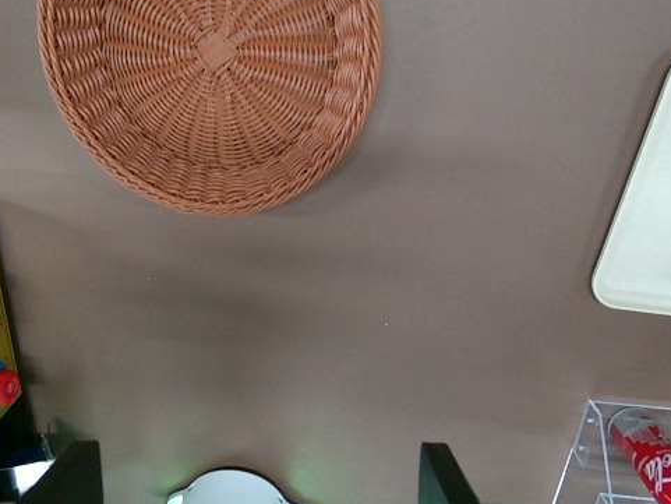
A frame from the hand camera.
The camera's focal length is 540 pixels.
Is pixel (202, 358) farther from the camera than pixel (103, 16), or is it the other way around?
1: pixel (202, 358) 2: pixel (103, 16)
1
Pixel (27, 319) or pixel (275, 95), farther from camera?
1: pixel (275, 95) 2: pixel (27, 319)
2
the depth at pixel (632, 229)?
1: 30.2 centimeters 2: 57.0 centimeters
2
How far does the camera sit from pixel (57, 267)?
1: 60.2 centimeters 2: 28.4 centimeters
1
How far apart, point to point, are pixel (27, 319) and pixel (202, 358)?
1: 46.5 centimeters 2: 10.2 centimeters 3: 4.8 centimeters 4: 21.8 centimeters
4
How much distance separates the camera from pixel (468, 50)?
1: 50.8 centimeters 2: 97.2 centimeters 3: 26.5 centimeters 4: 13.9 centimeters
1
